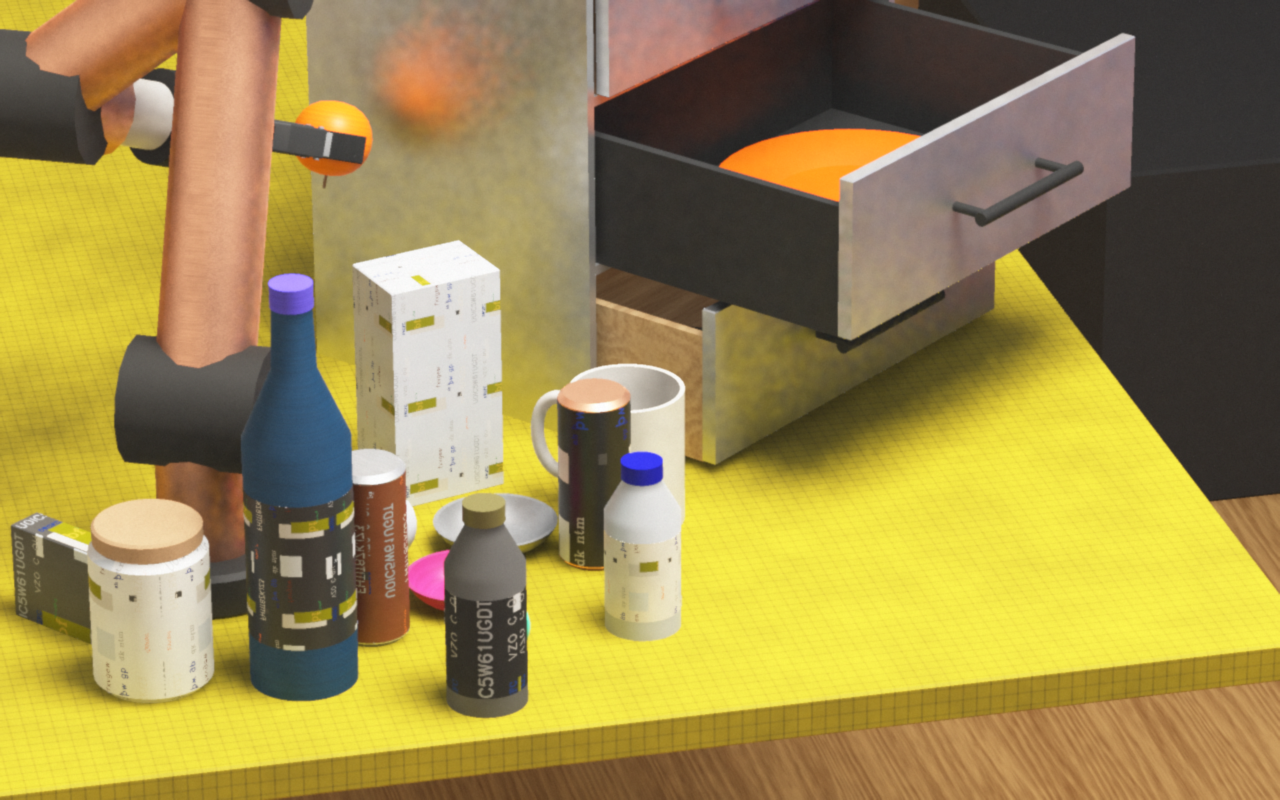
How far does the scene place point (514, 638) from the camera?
12.422 ft

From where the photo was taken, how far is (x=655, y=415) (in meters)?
4.016

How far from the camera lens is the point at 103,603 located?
3801 mm

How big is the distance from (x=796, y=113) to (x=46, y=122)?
71.6cm

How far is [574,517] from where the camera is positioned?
3991mm

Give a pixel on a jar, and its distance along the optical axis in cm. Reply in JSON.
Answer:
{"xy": [150, 601], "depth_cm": 378.7}

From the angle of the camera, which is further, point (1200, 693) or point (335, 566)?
point (1200, 693)

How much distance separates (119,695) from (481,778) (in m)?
1.628

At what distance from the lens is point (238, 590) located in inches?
154.85

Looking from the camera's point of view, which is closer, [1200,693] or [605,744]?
[605,744]

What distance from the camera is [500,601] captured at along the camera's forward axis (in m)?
3.768

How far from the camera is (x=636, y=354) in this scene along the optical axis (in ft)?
13.664

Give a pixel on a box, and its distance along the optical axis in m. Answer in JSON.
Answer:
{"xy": [431, 368], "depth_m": 4.070}

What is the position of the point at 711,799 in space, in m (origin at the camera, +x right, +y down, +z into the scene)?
(0.070, 0.391, 5.388)

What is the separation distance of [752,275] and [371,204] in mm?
362

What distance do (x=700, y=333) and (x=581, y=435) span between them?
0.198 m

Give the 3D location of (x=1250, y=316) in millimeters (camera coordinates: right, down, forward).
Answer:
(655, -90, 5902)

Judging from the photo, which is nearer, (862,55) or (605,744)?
(605,744)

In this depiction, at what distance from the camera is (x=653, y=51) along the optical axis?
4.121 meters
